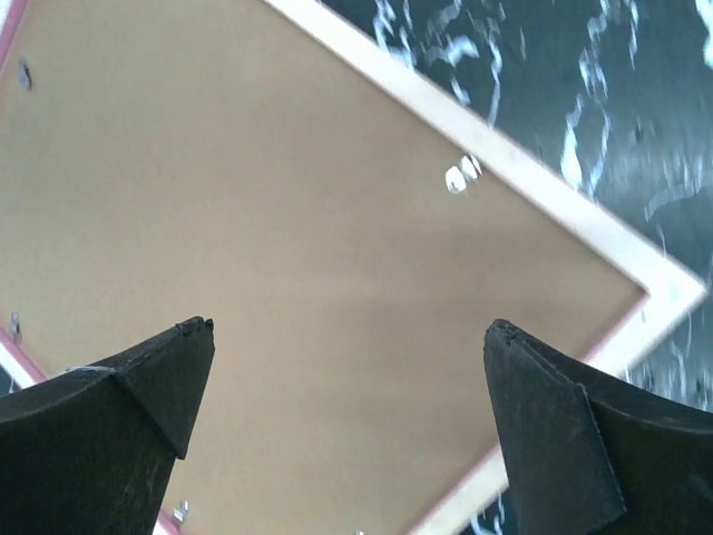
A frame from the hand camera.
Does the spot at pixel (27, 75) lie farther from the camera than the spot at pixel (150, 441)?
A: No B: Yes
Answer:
B
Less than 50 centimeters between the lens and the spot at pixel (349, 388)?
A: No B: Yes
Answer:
B
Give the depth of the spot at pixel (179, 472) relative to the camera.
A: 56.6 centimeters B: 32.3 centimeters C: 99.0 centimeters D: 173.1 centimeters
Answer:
B
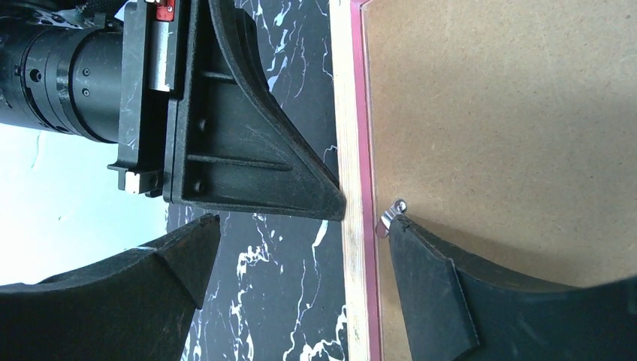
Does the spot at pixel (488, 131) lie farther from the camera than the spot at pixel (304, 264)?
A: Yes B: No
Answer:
B
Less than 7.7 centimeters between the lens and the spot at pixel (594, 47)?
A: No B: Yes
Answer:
A
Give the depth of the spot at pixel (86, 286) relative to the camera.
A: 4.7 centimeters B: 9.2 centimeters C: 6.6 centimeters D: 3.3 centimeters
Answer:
C
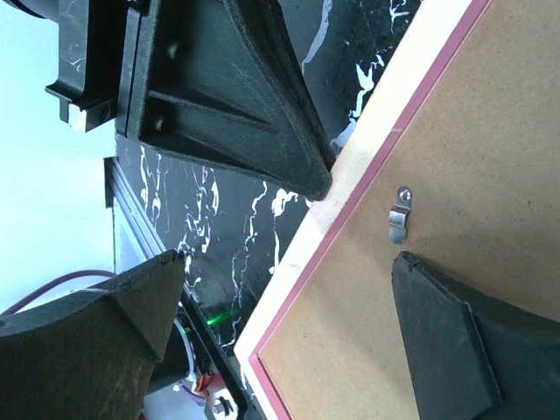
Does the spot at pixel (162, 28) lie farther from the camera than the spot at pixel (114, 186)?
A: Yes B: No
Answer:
B
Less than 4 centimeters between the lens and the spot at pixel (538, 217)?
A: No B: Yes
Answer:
A
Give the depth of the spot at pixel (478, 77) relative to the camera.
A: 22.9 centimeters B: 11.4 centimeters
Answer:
B
